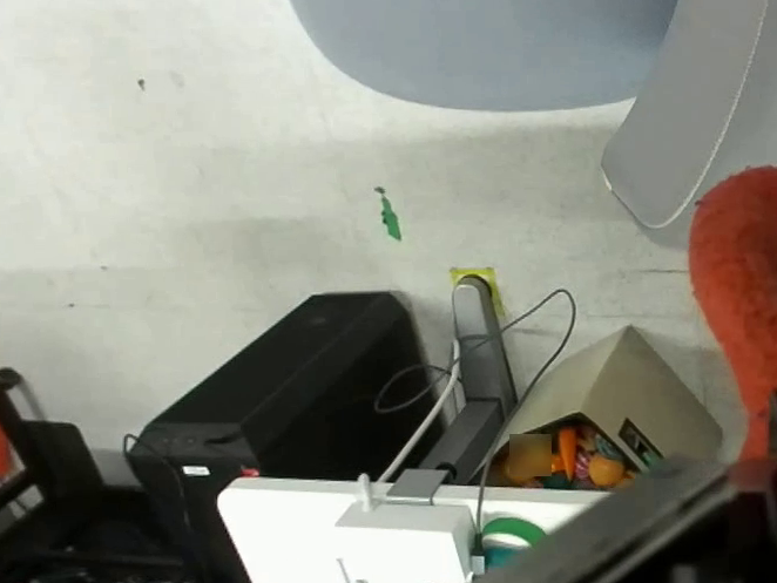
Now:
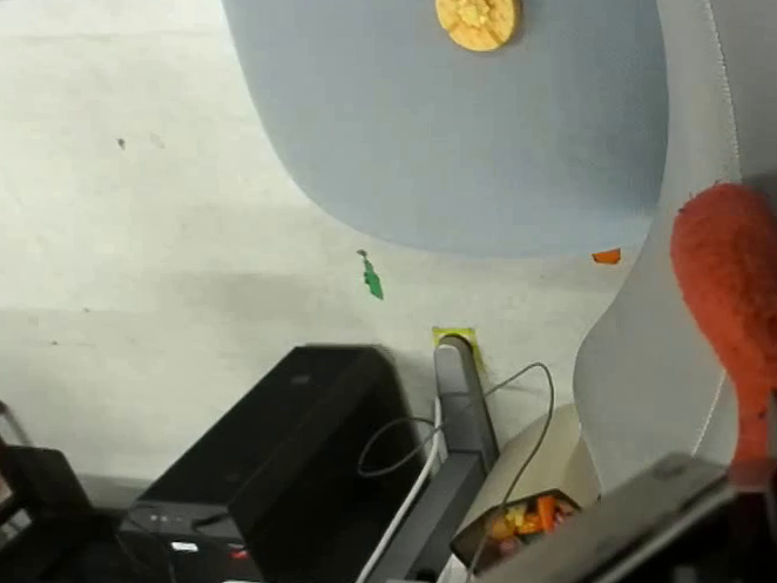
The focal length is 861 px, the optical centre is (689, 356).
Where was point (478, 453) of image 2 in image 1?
[497, 400]
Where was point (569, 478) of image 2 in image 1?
[593, 404]
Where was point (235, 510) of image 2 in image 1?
[247, 430]
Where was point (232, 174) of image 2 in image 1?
[251, 112]
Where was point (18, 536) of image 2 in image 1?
[26, 516]
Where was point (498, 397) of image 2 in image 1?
[517, 341]
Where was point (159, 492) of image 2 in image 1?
[169, 416]
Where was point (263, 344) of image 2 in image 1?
[279, 295]
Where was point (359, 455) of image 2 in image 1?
[376, 396]
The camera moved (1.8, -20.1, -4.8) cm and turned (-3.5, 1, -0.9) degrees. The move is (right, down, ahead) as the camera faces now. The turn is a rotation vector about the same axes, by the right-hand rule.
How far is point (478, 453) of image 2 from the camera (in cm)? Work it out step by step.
Same point in image 1: (497, 400)
Lens distortion: small
Without the rotation = (497, 400) rotated by (3.5, -1, 0.9) degrees = (481, 344)
Shift in y = 344 − 453 = -109 px
Pixels from centre = 344 − 356 = -12 px
Depth = (focal length × move down − pixels from centre × move ahead) / shift = (861 × (-20.1) − (-12) × (-4.8)) / (-109) = (-17306.1 − 57.6) / (-109) = -17363.7 / (-109) = 159.3 cm
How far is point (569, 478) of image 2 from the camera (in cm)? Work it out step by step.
Same point in image 1: (593, 404)
Lens distortion: small
Without the rotation = (593, 404) rotated by (3.5, -1, 0.9) degrees = (578, 350)
Shift in y = 350 − 478 = -128 px
Pixels from centre = 350 − 356 = -6 px
Depth = (focal length × move down − pixels from centre × move ahead) / shift = (861 × (-20.1) − (-6) × (-4.8)) / (-128) = (-17306.1 − 28.8) / (-128) = -17334.9 / (-128) = 135.4 cm
